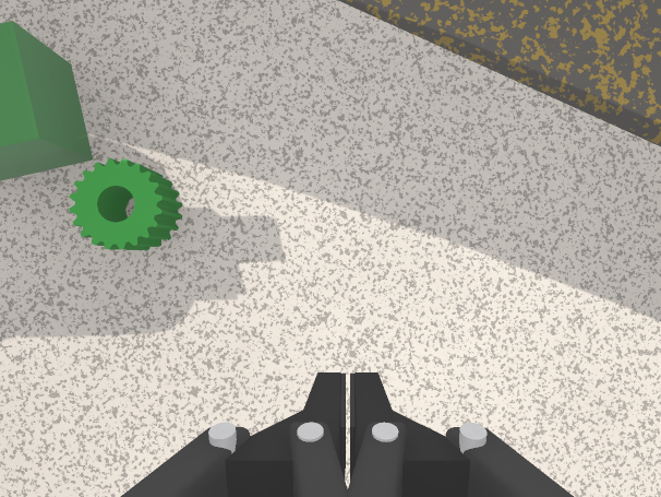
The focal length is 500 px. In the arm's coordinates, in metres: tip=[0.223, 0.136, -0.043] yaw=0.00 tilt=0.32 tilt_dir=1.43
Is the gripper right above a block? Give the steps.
Block: pixel (37, 107)
Going straight down, the gripper lands at: (340, 355)
Error right in the picture ≈ -0.084 m
Error up in the picture ≈ 0.074 m
Picture right, in the arm's axes = (cos(yaw), sin(yaw)) = (cos(0.00), sin(0.00)) = (1.000, 0.000)
Picture up, in the arm's axes = (-sin(yaw), cos(yaw)) = (0.000, 1.000)
Move = error right × picture right + error up × picture up = -0.084 × (1.000, 0.000) + 0.074 × (0.000, 1.000) = (-0.084, 0.074) m
Target = tip + move = (0.223, 0.136) + (-0.084, 0.074) = (0.139, 0.210) m
Distance to move = √((-0.084)² + 0.074²) = 0.112 m
Lined up (within 0.02 m)? 0.112 ≥ 0.02, so no
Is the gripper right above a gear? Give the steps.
Gear: pixel (112, 201)
Going straight down, the gripper lands at: (340, 355)
Error right in the picture ≈ -0.071 m
Error up in the picture ≈ 0.050 m
Picture right, in the arm's axes = (cos(yaw), sin(yaw)) = (cos(0.00), sin(0.00)) = (1.000, 0.000)
Picture up, in the arm's axes = (-sin(yaw), cos(yaw)) = (0.000, 1.000)
Move = error right × picture right + error up × picture up = -0.071 × (1.000, 0.000) + 0.050 × (0.000, 1.000) = (-0.071, 0.050) m
Target = tip + move = (0.223, 0.136) + (-0.071, 0.050) = (0.152, 0.186) m
Distance to move = √((-0.071)² + 0.050²) = 0.087 m
Lined up (within 0.02 m)? 0.087 ≥ 0.02, so no
